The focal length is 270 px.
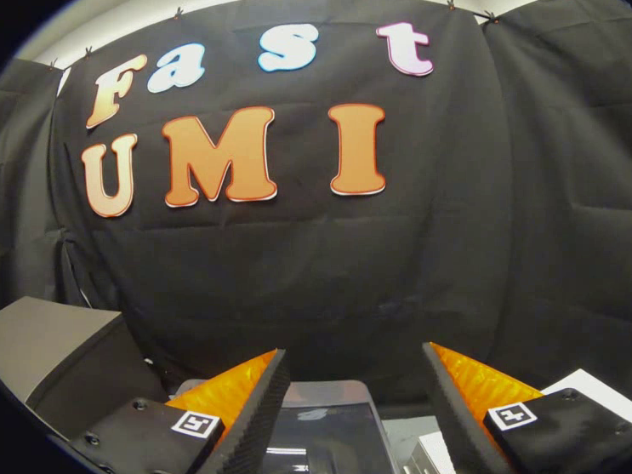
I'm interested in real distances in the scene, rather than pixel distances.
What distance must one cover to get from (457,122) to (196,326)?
1.31 metres

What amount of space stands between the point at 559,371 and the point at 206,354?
165.4cm

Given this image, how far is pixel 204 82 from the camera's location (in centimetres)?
74.9

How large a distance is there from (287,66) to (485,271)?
111.4 centimetres

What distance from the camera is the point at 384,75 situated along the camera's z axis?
769 millimetres

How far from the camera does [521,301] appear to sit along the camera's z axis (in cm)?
81.2

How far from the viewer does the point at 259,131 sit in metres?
0.80

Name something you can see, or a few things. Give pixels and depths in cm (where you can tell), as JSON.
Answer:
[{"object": "grey box", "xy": [47, 345]}, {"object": "wrinkled black cloth wall", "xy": [353, 265], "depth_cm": 91.7}]

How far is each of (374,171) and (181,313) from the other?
93.3 centimetres

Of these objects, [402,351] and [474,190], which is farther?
[402,351]

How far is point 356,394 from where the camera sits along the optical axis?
0.46 meters

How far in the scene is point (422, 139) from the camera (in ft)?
2.72

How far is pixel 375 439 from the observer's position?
1.118ft

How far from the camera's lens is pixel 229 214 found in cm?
86.3

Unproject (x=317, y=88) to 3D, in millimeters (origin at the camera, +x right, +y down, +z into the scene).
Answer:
(-11, -555, 776)

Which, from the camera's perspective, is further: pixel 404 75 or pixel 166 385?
pixel 166 385

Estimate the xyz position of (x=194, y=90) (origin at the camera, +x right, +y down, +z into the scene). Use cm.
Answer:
(-44.8, -57.6, 75.4)
